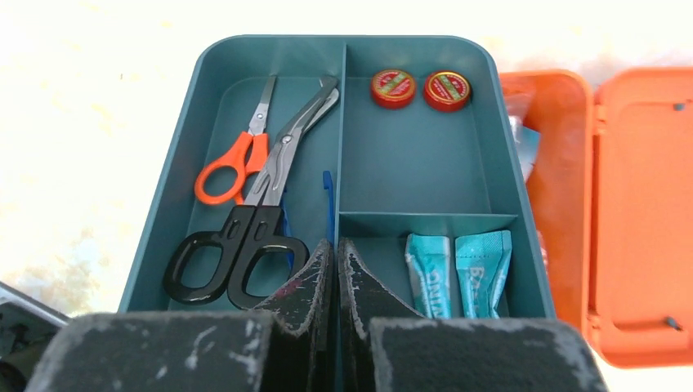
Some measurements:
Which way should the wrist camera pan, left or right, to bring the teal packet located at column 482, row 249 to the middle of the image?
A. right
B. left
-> A.
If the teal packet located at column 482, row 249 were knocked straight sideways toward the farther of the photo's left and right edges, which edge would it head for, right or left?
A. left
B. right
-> A.
